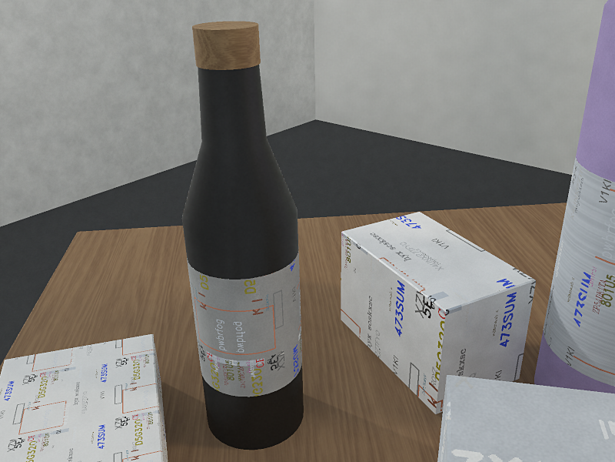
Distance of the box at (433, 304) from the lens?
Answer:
34.1 centimeters
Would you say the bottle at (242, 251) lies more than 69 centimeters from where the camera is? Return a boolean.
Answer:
False
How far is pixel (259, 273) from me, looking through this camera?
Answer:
29.5 centimeters
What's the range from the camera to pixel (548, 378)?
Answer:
36.5 centimeters
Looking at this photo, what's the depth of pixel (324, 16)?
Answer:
337.4 centimeters
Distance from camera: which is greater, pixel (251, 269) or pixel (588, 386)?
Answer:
Pixel (588, 386)
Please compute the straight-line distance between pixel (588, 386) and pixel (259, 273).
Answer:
20.1 centimeters
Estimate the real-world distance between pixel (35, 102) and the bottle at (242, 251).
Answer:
237.2 centimeters
